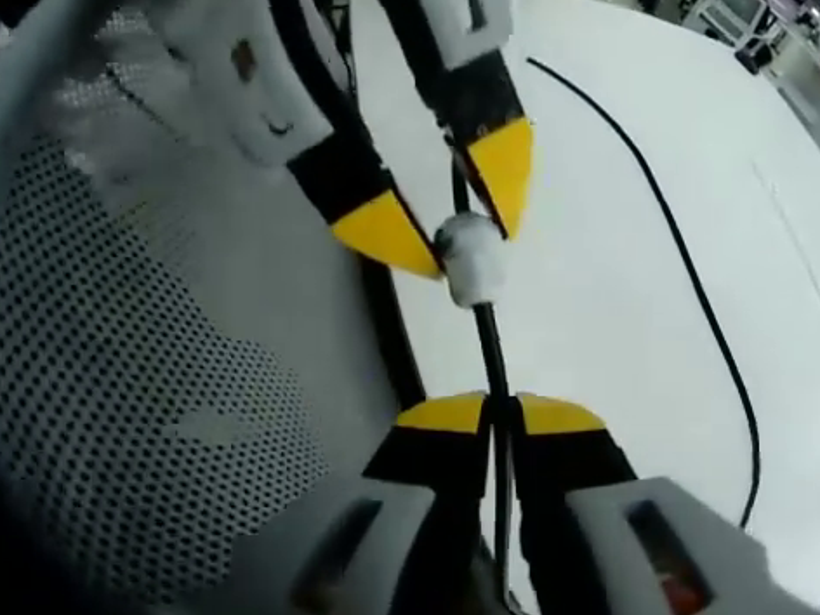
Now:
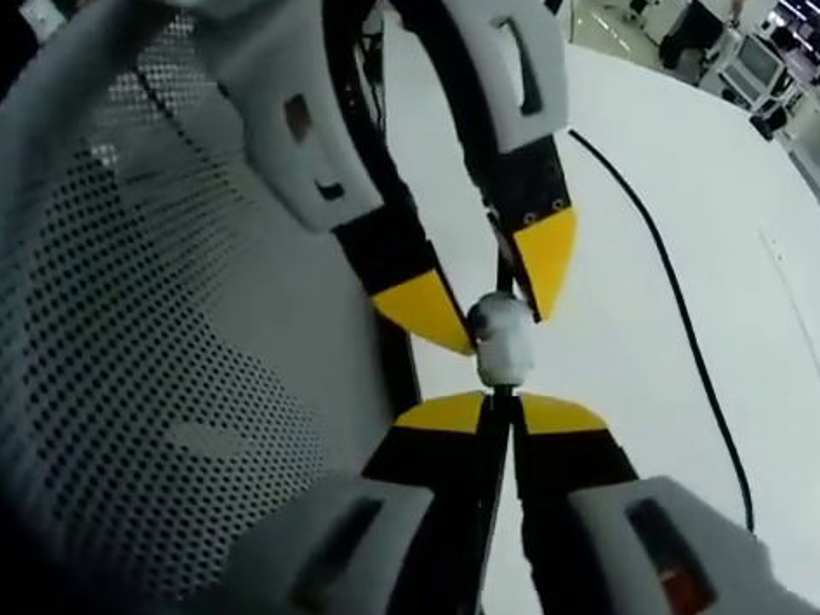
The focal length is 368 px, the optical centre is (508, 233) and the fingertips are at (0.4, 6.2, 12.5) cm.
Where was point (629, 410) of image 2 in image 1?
[628, 342]
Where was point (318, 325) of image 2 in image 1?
[308, 298]
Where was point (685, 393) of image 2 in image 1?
[685, 322]
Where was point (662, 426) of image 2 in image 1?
[664, 356]
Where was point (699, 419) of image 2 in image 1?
[702, 346]
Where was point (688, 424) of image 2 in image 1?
[691, 350]
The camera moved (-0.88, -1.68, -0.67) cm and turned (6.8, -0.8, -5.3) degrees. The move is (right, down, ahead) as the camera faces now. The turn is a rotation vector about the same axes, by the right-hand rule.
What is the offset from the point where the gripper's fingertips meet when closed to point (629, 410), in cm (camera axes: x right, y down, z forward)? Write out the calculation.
Match in image 1: (628, 342)
Lens distortion: too large to triangulate
Depth by eye ≈ 27.0 cm
Right of the camera ≈ 10.1 cm
Down from the camera ≈ 14.8 cm
Offset = (right, down, depth) − fingertips = (10.1, 14.8, 27.0) − (0.4, 6.2, 12.5) = (9.7, 8.6, 14.5) cm
Is that point where the fingertips would close? no
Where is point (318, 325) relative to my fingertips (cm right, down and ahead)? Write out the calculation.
Match in image 1: (308, 298)
Lens distortion: too large to triangulate
Depth by eye ≈ 22.4 cm
Right of the camera ≈ -13.1 cm
Down from the camera ≈ 6.3 cm
Offset = (right, down, depth) − fingertips = (-13.1, 6.3, 22.4) − (0.4, 6.2, 12.5) = (-13.5, 0.1, 9.9) cm
Is that point where the fingertips would close? no
